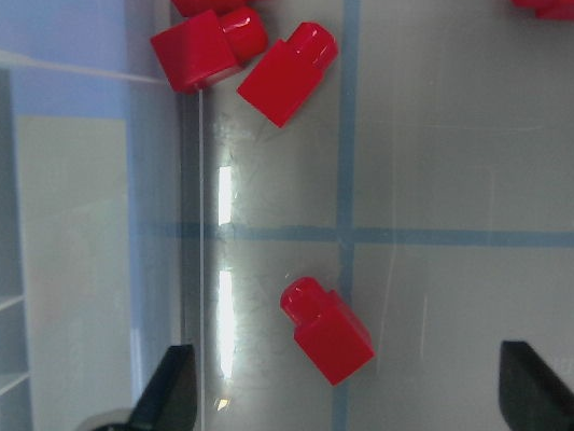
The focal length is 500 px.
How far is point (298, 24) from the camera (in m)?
0.295
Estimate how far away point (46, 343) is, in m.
0.179
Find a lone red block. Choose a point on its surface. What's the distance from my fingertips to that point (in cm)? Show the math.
Where the fingertips would meet: pixel (344, 353), depth ≈ 16.0 cm
Lone red block: pixel (331, 329), depth ≈ 28.4 cm
Ahead = object depth − fingertip depth = 28.4 − 16.0 = 12.4 cm
Right of the fingertips ≈ 0.2 cm
Down from the fingertips ≈ 3.1 cm
Total distance = √(ahead² + right² + down²) = √(12.4² + 0.2² + 3.1²) = 12.8 cm
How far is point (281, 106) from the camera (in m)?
0.269
